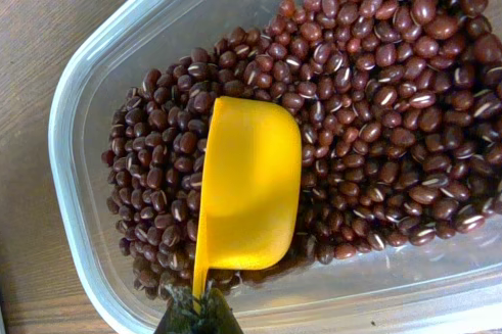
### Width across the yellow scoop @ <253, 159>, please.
Roughly 3 centimeters

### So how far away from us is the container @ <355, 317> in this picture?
Roughly 8 centimeters

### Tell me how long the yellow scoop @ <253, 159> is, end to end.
Roughly 6 centimeters

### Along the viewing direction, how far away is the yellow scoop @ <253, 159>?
Roughly 11 centimeters

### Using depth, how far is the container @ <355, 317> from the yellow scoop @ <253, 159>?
Roughly 5 centimeters

